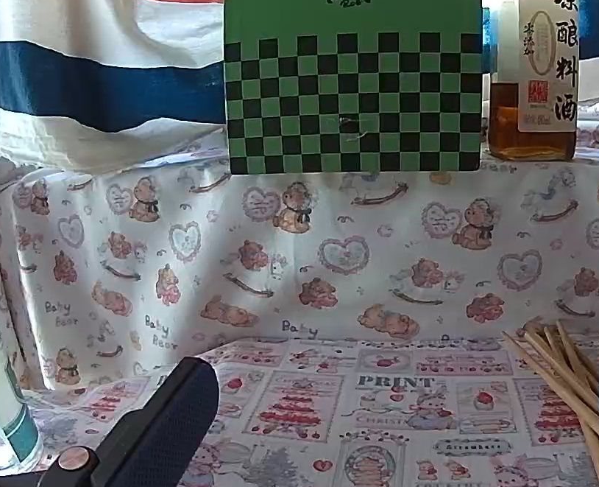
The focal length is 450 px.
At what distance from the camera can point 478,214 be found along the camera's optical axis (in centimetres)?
30.1

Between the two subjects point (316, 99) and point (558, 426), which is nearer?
point (558, 426)

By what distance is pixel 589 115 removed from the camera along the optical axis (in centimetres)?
36.2

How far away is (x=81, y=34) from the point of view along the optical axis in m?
0.340

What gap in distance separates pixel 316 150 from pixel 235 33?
0.098 meters

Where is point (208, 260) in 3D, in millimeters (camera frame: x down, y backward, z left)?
(13, -352, 72)

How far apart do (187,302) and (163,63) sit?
0.195m

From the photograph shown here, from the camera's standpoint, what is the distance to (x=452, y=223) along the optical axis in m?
0.305

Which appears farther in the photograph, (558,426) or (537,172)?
(537,172)

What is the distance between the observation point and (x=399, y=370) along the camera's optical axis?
1.035ft

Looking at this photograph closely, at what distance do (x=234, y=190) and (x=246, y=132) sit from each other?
5.0 cm

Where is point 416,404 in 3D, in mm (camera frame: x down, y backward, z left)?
(106, -275, -73)

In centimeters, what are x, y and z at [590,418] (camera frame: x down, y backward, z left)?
(10.8, -21.3, -16.6)

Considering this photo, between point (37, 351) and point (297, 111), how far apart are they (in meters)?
0.361

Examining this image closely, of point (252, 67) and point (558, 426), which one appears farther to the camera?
point (252, 67)

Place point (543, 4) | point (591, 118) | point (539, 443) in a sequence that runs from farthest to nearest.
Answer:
point (591, 118), point (543, 4), point (539, 443)

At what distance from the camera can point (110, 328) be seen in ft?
1.350

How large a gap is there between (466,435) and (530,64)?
0.257 metres

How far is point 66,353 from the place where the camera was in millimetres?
406

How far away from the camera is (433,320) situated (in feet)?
1.113

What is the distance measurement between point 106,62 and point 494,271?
357 millimetres

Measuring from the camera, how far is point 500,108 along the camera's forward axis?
0.984 ft

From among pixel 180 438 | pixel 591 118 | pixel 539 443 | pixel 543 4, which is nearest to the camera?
pixel 180 438
